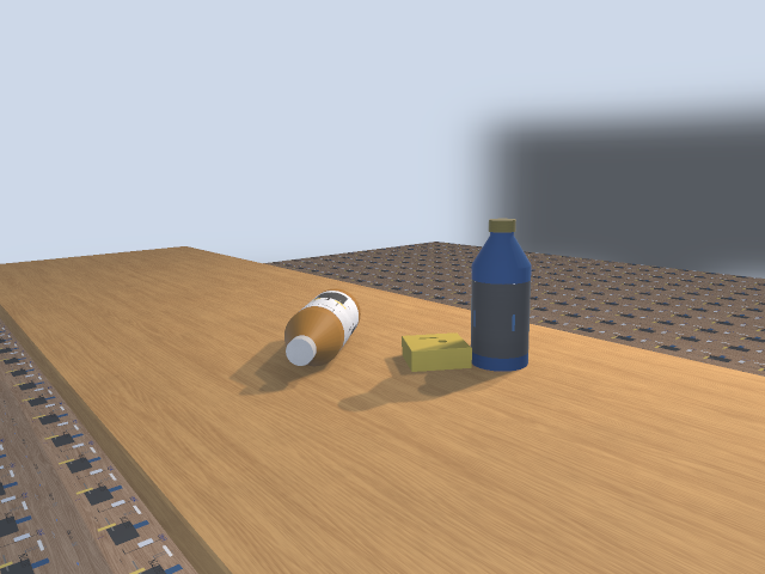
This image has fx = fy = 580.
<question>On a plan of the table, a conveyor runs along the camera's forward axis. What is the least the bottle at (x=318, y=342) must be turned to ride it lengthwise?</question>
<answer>about 9°</answer>
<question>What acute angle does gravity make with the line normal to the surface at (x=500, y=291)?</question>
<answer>about 90°</answer>
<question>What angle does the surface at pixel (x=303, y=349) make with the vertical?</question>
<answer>about 1°</answer>
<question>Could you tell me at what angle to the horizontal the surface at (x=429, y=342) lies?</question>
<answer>about 0°</answer>
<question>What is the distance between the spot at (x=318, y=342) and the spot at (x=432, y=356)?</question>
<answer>about 13 centimetres</answer>
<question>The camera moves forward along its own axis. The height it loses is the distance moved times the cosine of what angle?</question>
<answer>about 79°</answer>
